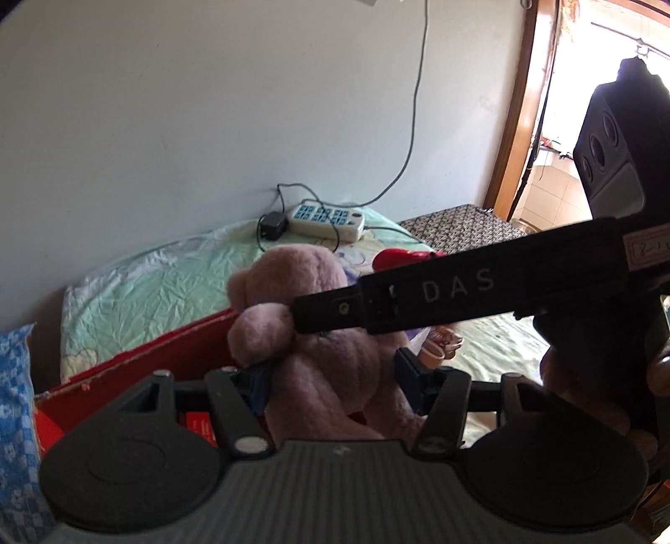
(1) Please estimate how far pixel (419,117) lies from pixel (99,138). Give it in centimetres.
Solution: Straight line: 84.6 cm.
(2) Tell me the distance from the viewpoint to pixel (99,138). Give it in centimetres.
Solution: I'd estimate 36.3 cm.
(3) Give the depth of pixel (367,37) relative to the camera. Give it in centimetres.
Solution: 58.1 cm, roughly.
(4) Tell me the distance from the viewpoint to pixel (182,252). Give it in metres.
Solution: 0.550 m or so.
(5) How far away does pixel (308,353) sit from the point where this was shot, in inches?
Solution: Roughly 4.9 in.
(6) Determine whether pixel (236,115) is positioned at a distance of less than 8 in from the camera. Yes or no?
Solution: No
